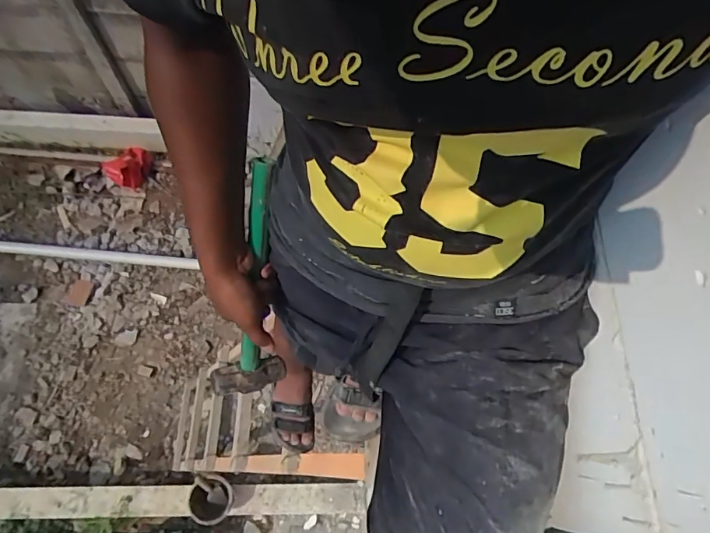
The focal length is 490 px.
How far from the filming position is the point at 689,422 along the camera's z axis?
1.114 feet

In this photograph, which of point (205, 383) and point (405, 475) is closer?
point (405, 475)

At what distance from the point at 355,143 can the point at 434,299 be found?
197 mm

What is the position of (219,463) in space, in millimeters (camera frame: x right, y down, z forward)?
(-509, 736, 1834)

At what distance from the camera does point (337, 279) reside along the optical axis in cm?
48.6

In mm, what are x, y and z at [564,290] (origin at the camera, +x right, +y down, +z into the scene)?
(190, 21, 443)

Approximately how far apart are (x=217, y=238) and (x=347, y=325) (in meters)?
0.164

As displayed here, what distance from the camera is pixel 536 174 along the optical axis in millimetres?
297

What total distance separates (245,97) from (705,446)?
48.1cm

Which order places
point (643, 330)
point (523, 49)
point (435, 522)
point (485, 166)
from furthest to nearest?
1. point (435, 522)
2. point (643, 330)
3. point (485, 166)
4. point (523, 49)

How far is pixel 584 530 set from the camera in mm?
460

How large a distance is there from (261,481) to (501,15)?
2782 mm

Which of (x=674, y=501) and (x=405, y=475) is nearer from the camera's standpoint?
(x=674, y=501)

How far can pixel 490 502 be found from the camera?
1.379ft

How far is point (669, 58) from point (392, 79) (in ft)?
0.404

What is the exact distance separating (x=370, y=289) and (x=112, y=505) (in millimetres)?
2617

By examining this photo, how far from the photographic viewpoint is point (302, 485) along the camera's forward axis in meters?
2.642

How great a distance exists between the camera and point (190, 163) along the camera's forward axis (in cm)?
48.3

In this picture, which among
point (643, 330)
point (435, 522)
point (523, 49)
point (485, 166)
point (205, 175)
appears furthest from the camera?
point (205, 175)

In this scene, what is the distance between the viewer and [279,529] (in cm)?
261.2

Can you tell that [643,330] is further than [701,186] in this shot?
Yes

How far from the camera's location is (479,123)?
26.3 cm

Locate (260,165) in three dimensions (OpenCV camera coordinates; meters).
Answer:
(-0.101, -0.108, 0.524)
